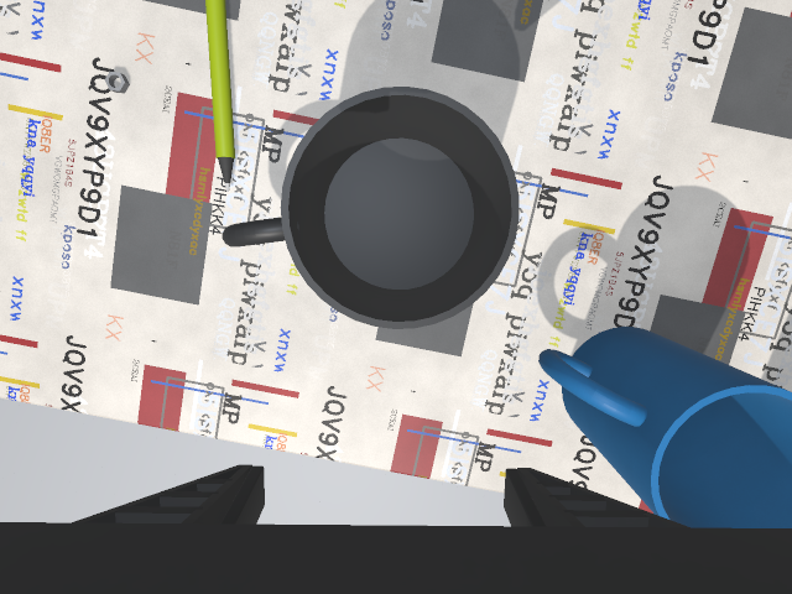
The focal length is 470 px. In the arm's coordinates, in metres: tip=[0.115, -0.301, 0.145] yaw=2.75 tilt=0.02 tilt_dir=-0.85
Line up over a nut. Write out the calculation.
Nut: at (111, 79)
Where the gripper would land: (393, 311)
Gap right in the picture ≈ -0.157 m
Gap up in the picture ≈ 0.128 m
Picture right, in the arm's axes = (cos(yaw), sin(yaw)) = (cos(2.75), sin(2.75)) = (-0.924, 0.382)
Picture up, in the arm's axes = (-sin(yaw), cos(yaw)) = (-0.382, -0.924)
Move = gap right · picture right + gap up · picture up = -0.157 · (-0.924, 0.382) + 0.128 · (-0.382, -0.924) = (0.096, -0.178) m
New position = tip + move = (0.115, -0.301) + (0.096, -0.178) = (0.211, -0.479) m
Length of the move = √(0.096² + (-0.178)²) = 0.202 m
Lined up already (within 0.02 m)? 0.202 ≥ 0.02, so no
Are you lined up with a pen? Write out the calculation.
Pen: at (220, 87)
Where the gripper would land: (393, 311)
Gap right in the picture ≈ -0.094 m
Gap up in the picture ≈ 0.122 m
Picture right, in the arm's axes = (cos(yaw), sin(yaw)) = (cos(2.75), sin(2.75)) = (-0.924, 0.382)
Picture up, in the arm's axes = (-sin(yaw), cos(yaw)) = (-0.382, -0.924)
Move = gap right · picture right + gap up · picture up = -0.094 · (-0.924, 0.382) + 0.122 · (-0.382, -0.924) = (0.040, -0.149) m
New position = tip + move = (0.115, -0.301) + (0.040, -0.149) = (0.155, -0.450) m
Length of the move = √(0.040² + (-0.149)²) = 0.154 m
Lined up (within 0.02 m)? 0.154 ≥ 0.02, so no
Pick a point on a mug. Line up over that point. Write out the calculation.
Mug: at (395, 208)
Where the gripper would land: (393, 311)
Gap right in the picture ≈ 0.001 m
Gap up in the picture ≈ 0.060 m
Picture right, in the arm's axes = (cos(yaw), sin(yaw)) = (cos(2.75), sin(2.75)) = (-0.924, 0.382)
Picture up, in the arm's axes = (-sin(yaw), cos(yaw)) = (-0.382, -0.924)
Move = gap right · picture right + gap up · picture up = 0.001 · (-0.924, 0.382) + 0.060 · (-0.382, -0.924) = (-0.024, -0.055) m
New position = tip + move = (0.115, -0.301) + (-0.024, -0.055) = (0.091, -0.356) m
Length of the move = √((-0.024)² + (-0.055)²) = 0.060 m
Lined up already (within 0.02 m)? 0.060 ≥ 0.02, so no
